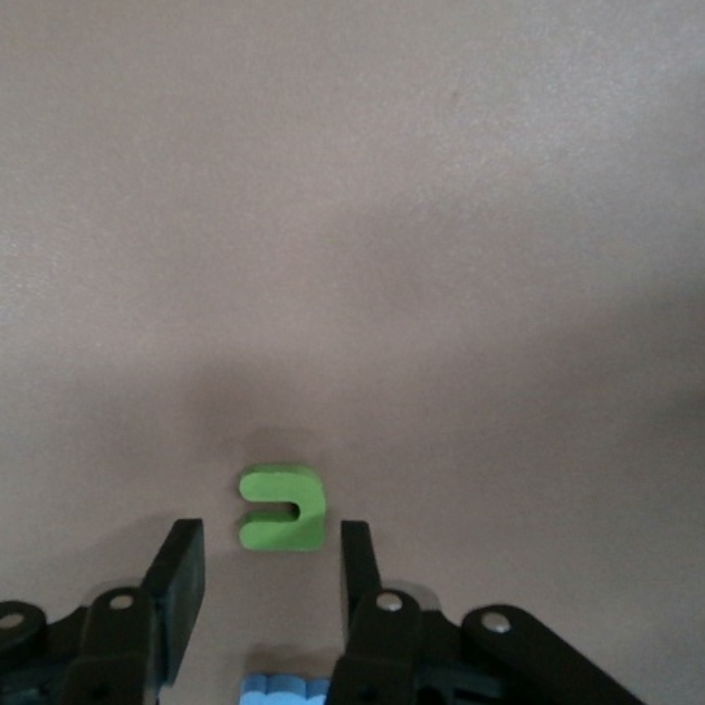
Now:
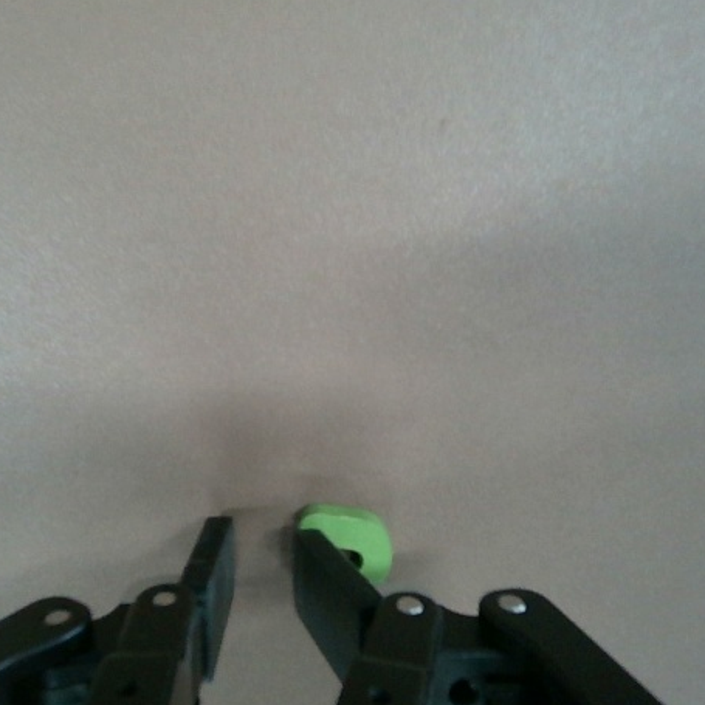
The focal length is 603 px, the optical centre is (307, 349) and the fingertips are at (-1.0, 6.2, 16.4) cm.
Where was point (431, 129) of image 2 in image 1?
[444, 101]
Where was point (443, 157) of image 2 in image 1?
[455, 128]
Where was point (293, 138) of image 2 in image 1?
[315, 110]
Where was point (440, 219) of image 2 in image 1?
[452, 185]
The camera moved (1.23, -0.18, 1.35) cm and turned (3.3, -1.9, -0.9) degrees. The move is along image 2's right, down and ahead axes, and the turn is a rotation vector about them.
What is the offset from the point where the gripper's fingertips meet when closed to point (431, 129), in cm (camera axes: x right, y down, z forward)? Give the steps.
Same point in image 1: (444, 101)
Lens distortion: small
Corrected for the turn = (444, 101) rotated by (-3.3, 1.9, 0.9) degrees = (466, 141)
Parallax in x = 466 - 431 = 35 px
Pixels from centre = 466 - 307 = 159 px
Depth = (focal length * move right - pixels from centre * move ahead) / parallax = (603 * 1.23 - 159 * 1.35) / 35 = (741.69 - 214.65) / 35 = 527.04 / 35 = 15.1 cm
Right of the camera = (x - centre x) * depth / focal length = (431 - 307) * 15.1 / 603 = 3.1 cm
Down from the camera = (y - centre y) * depth / focal length = (129 - 349) * 15.1 / 603 = -5.5 cm
From the fingertips = (right, down, depth) - fingertips = (3.1, -5.5, 15.1) - (-1.0, 6.2, 16.4) = (4.1, -11.7, -1.3) cm
Is that point where the fingertips would close? no
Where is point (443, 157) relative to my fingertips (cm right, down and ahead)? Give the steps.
Same point in image 1: (455, 128)
Lens distortion: small
Corrected for the turn = (455, 128) rotated by (-3.3, 1.9, 0.9) degrees = (477, 167)
Parallax in x = 477 - 443 = 34 px
Pixels from centre = 477 - 307 = 170 px
Depth = (focal length * move right - pixels from centre * move ahead) / parallax = (603 * 1.23 - 170 * 1.35) / 34 = (741.69 - 229.5) / 34 = 512.19 / 34 = 15.1 cm
Right of the camera = (x - centre x) * depth / focal length = (443 - 307) * 15.1 / 603 = 3.4 cm
Down from the camera = (y - centre y) * depth / focal length = (157 - 349) * 15.1 / 603 = -4.8 cm
From the fingertips = (right, down, depth) - fingertips = (3.4, -4.8, 15.1) - (-1.0, 6.2, 16.4) = (4.4, -11.0, -1.3) cm
Is that point where the fingertips would close? no
